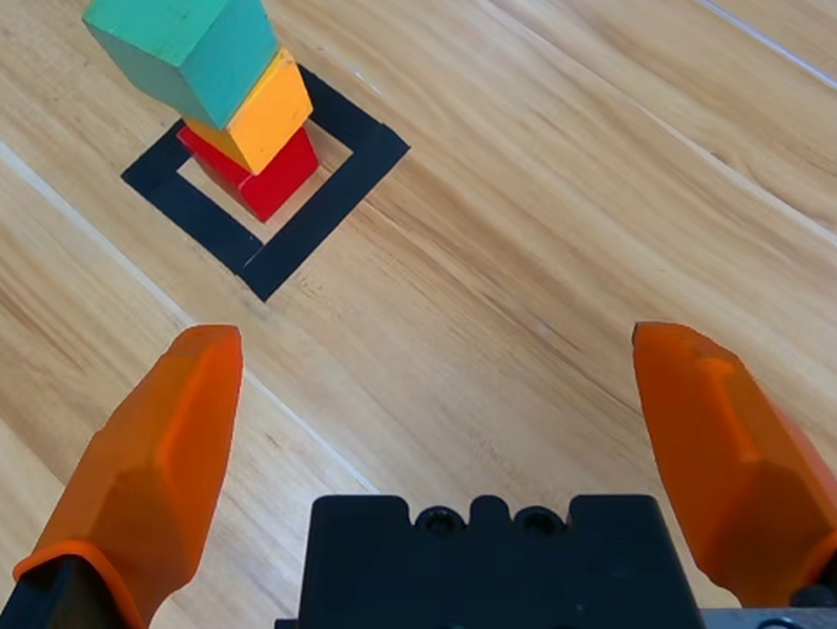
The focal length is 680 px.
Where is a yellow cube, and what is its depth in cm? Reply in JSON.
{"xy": [263, 113], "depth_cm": 26.3}
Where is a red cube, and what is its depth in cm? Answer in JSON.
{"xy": [259, 183], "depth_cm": 29.7}
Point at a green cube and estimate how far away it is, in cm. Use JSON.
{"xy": [183, 26], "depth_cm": 21.2}
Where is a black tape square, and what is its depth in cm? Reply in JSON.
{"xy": [348, 176], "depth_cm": 32.9}
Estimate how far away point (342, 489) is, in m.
0.293
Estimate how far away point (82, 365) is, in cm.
31.4
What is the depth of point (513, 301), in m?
0.309
